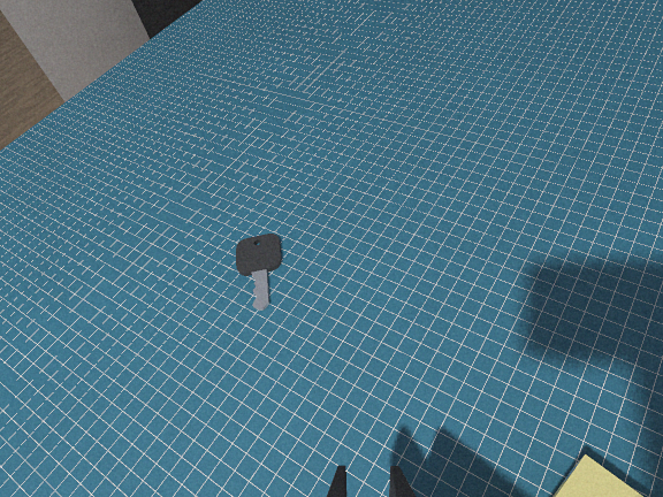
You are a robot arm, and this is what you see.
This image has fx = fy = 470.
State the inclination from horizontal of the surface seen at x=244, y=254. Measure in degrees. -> Approx. 0°.
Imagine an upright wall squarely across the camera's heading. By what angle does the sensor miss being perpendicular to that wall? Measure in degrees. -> Approx. 40°.
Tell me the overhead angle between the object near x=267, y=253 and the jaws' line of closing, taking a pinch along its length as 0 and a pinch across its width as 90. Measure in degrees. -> Approx. 82°.
